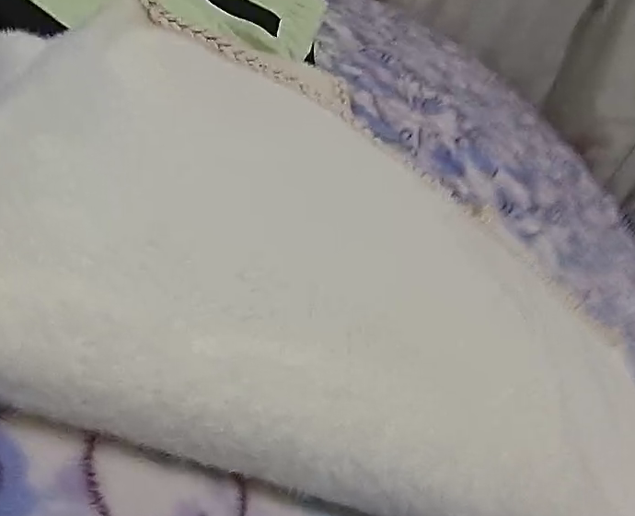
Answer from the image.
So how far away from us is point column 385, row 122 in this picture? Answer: 0.549 metres
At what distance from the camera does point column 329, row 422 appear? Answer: 0.198 metres
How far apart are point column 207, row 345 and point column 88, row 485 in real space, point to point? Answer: 0.065 metres
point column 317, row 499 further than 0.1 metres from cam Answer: yes
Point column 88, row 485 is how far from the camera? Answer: 0.141 metres
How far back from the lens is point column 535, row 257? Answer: 0.556 metres
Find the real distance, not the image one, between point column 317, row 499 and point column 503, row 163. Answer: 0.653 metres
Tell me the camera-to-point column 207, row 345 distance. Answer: 0.190 metres
